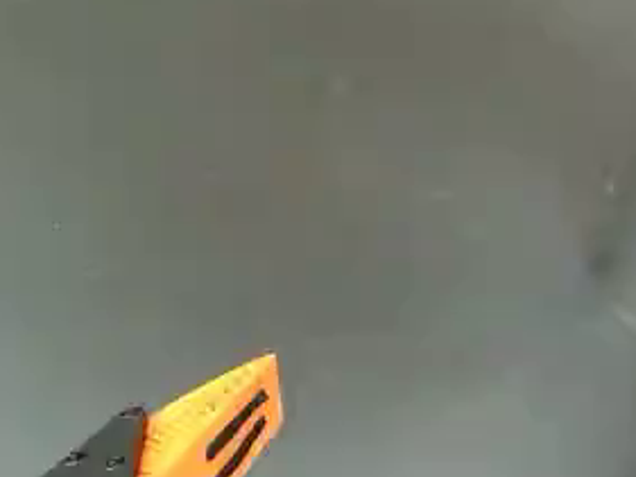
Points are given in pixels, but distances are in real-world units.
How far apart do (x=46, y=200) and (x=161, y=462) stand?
0.100 metres

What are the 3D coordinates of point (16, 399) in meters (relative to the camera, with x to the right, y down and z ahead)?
(-0.115, 0.065, 0.254)

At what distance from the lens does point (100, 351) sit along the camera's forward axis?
0.234 meters

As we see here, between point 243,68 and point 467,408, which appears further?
point 467,408

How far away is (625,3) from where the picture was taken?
12.7 centimetres

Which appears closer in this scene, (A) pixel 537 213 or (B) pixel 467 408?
(A) pixel 537 213

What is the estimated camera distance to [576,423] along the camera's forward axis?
21.8cm

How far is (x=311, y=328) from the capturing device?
21.2 cm

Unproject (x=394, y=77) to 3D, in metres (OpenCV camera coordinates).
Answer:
(0.022, -0.045, 0.153)

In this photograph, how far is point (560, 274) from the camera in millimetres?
178

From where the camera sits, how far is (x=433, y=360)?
211mm

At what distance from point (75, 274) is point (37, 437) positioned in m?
0.095

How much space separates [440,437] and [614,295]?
0.104 m

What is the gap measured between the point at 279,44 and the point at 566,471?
0.223 meters

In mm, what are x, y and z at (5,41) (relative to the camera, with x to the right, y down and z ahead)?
(-80, -52, 172)

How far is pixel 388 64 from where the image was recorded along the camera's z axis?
0.496 feet

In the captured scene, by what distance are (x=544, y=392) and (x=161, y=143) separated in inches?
6.63

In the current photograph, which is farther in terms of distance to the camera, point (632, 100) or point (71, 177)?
point (71, 177)

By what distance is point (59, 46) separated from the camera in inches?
6.65

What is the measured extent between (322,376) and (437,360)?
0.154 feet

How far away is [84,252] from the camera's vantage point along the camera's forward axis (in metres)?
0.208
